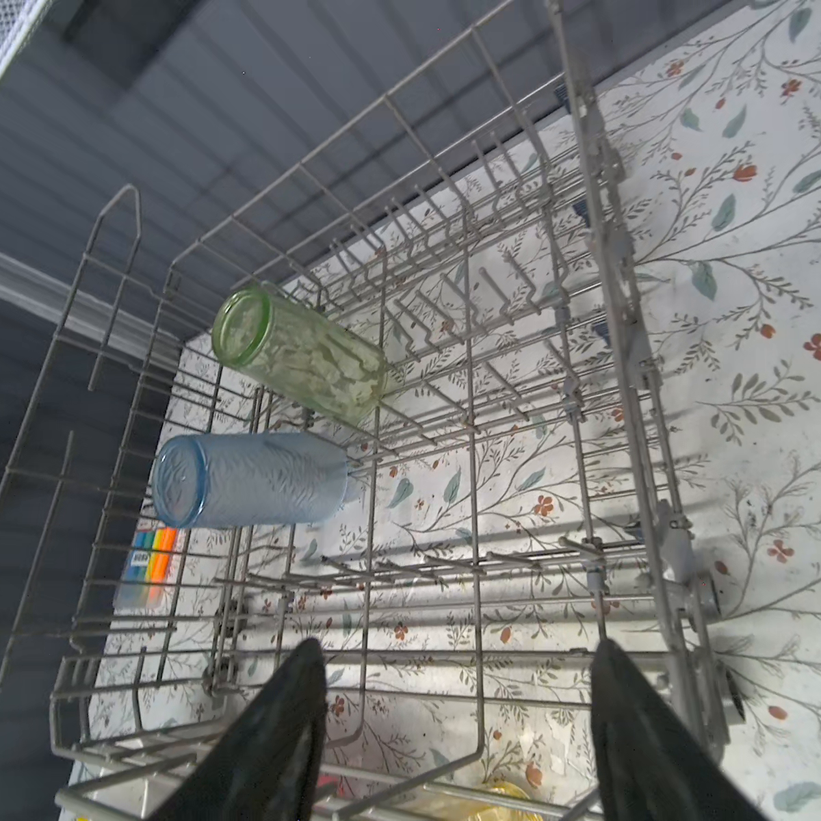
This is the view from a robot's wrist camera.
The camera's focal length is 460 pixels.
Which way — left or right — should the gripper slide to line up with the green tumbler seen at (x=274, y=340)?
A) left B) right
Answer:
A
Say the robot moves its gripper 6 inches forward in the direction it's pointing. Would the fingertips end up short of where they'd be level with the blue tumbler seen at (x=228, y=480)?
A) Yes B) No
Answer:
A
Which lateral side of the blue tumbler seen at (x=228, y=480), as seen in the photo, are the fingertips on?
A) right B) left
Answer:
A
